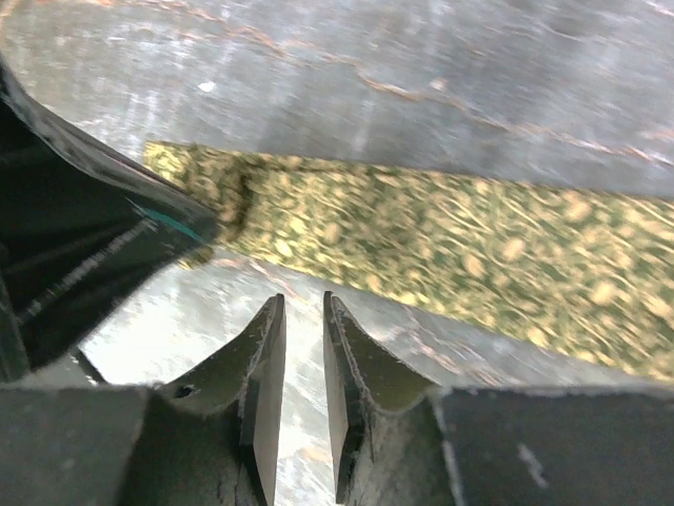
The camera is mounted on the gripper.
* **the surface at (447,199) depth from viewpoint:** 15.7 centimetres.
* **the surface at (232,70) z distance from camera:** 20.1 centimetres.
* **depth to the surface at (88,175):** 10.7 centimetres.
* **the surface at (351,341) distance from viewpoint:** 10.3 centimetres.
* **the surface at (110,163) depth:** 11.5 centimetres.
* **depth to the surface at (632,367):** 14.5 centimetres.
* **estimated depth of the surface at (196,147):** 19.7 centimetres.
